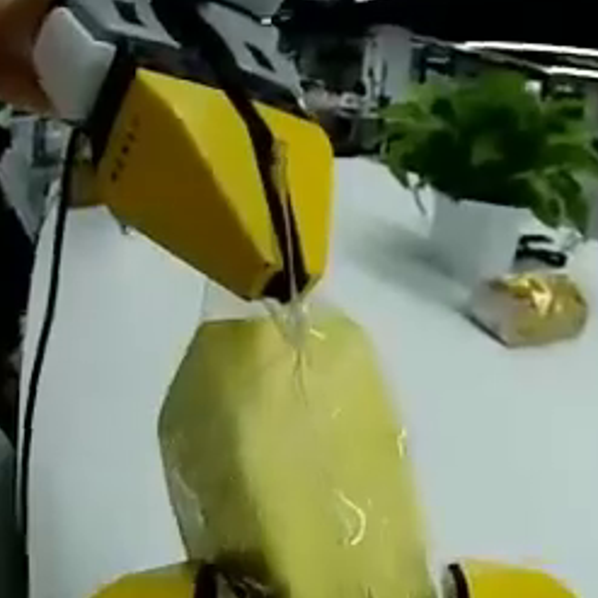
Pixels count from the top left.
Check whether the width of the small gold packet seen at (526, 308) is under 5.8 centimeters. (Y/N) N
Need depth of the small gold packet seen at (526, 308) from the camera. Use cm. Round it. 58 centimeters
I need to know which is nearer the camera, the potted plant or the yellow silicone block. the yellow silicone block
